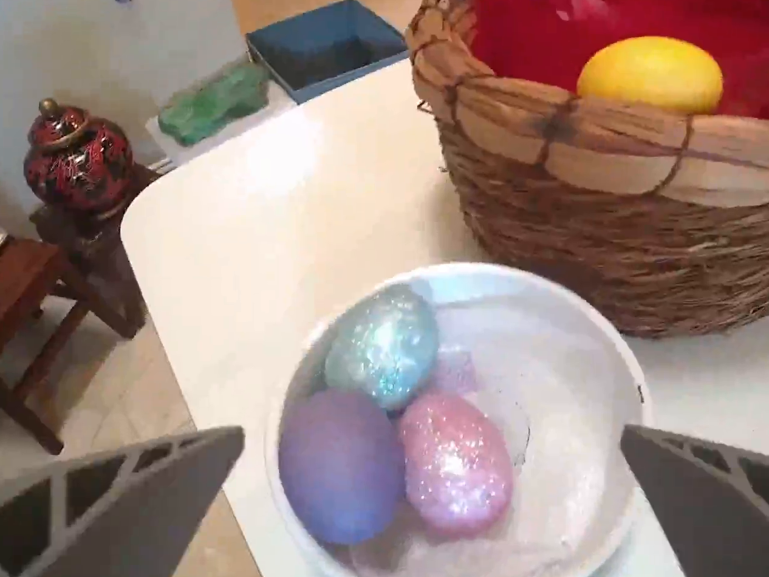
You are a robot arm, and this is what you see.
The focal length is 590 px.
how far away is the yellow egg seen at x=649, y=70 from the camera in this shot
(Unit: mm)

approximately 211 mm

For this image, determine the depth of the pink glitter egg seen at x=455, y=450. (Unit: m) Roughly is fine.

approximately 0.20 m

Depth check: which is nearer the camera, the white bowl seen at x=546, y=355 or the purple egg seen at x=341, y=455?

the purple egg

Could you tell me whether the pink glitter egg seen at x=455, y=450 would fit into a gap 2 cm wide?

no

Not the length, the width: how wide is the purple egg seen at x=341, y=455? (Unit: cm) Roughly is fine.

approximately 4 cm

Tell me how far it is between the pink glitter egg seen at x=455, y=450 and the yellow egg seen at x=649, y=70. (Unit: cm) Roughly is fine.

approximately 15 cm

